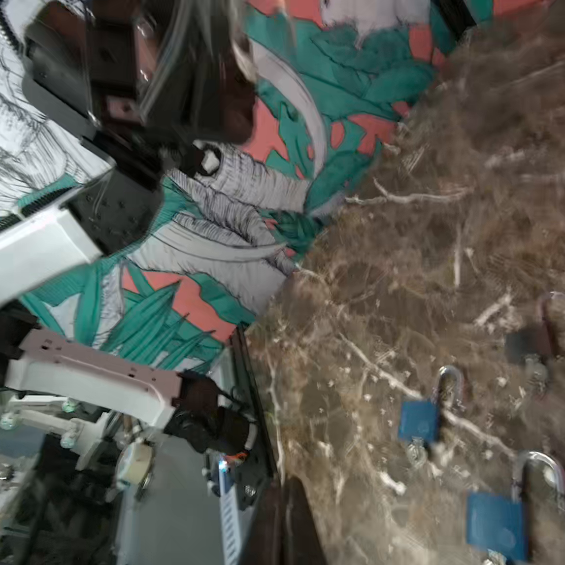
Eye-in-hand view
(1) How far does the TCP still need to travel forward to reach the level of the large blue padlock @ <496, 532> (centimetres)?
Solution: It's 7.8 cm.
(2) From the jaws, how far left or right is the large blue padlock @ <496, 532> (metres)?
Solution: 0.157 m to the right to line up with the large blue padlock @ <496, 532>.
